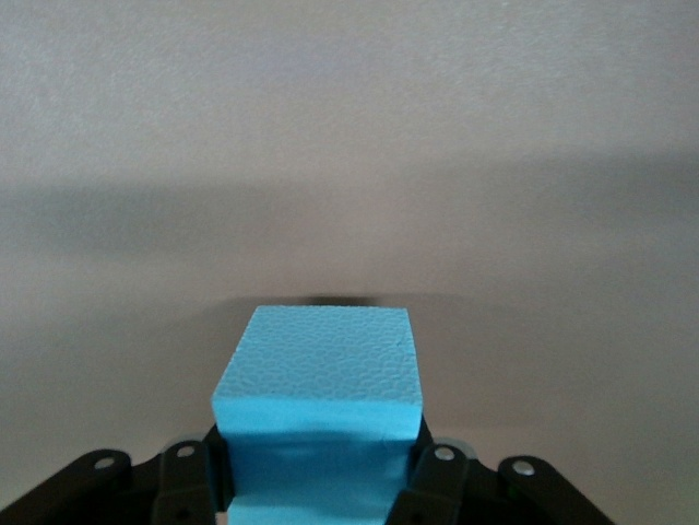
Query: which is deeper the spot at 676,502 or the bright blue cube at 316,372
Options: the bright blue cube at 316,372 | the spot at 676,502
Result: the spot at 676,502
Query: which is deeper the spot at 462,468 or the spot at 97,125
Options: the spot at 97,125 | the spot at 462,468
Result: the spot at 97,125
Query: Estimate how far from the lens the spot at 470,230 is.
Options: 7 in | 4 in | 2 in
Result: 7 in
